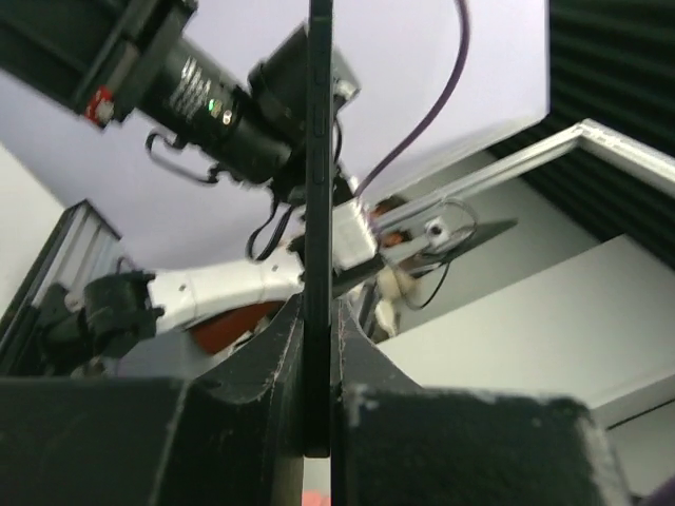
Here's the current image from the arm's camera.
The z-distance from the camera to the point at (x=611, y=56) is 2132 mm.
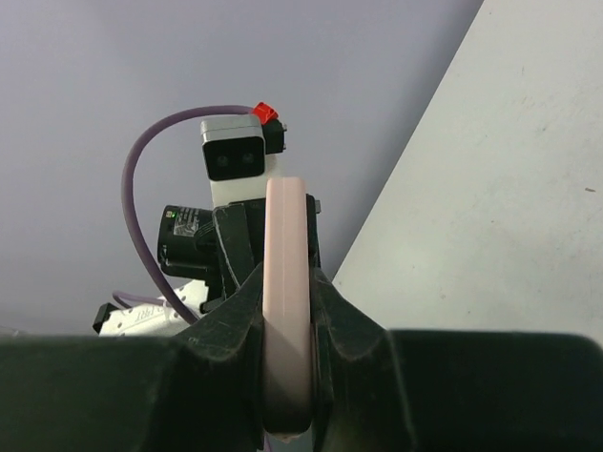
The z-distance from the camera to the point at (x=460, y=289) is 544 mm.
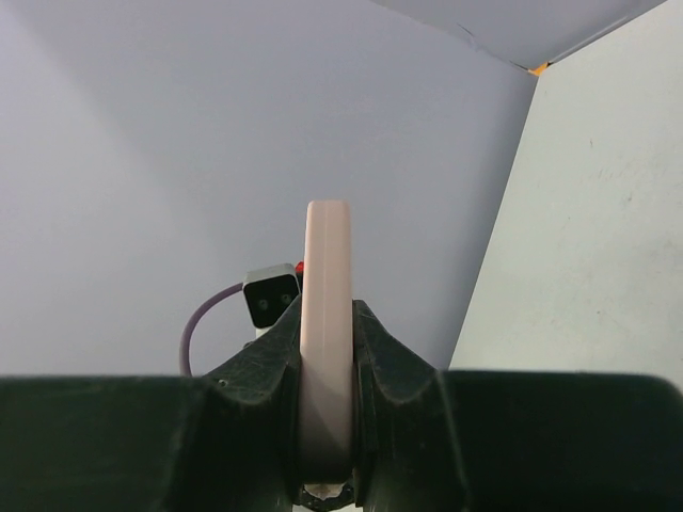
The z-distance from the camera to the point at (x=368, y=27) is 787 mm.
